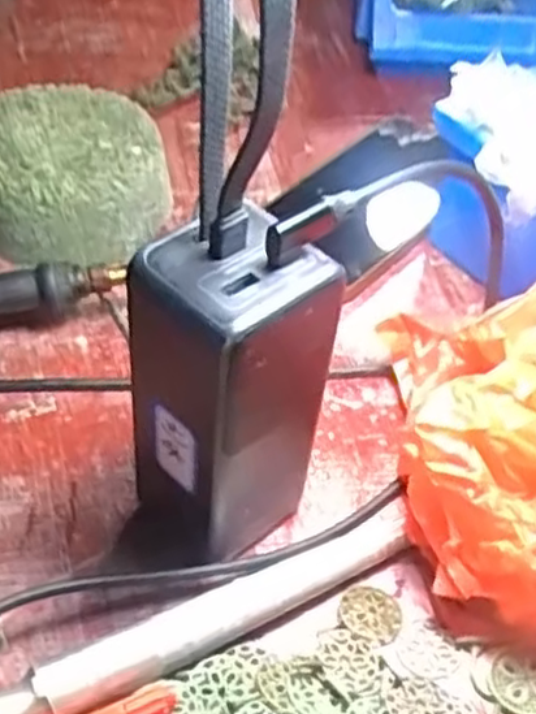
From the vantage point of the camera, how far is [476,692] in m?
0.32

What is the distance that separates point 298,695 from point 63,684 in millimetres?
84

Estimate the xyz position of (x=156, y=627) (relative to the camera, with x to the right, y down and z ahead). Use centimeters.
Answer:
(-4.0, 9.7, 30.9)

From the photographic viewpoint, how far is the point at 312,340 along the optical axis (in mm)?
295

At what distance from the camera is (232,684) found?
30.7 cm

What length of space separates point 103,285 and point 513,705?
0.26m

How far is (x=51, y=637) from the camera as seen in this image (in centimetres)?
32.7

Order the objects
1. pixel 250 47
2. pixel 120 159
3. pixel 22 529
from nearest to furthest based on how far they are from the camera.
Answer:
pixel 22 529 → pixel 120 159 → pixel 250 47

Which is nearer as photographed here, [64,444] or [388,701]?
[388,701]

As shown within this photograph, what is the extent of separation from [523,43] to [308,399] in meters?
0.43

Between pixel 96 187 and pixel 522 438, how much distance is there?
10.01 inches

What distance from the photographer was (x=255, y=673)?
1.031ft

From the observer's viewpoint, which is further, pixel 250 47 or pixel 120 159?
pixel 250 47

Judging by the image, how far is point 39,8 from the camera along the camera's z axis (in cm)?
68.5

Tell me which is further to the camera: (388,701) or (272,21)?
(388,701)

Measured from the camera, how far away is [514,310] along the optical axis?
1.258 feet

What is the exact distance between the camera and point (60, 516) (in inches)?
14.42

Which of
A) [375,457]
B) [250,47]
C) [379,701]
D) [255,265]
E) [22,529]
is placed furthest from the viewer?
[250,47]

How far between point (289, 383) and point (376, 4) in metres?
0.41

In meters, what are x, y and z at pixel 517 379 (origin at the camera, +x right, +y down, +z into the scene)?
(0.094, 0.009, 0.340)

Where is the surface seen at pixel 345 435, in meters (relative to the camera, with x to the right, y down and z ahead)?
(0.036, 0.037, 0.414)

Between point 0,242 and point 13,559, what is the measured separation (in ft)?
0.63

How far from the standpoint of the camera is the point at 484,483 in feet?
1.02
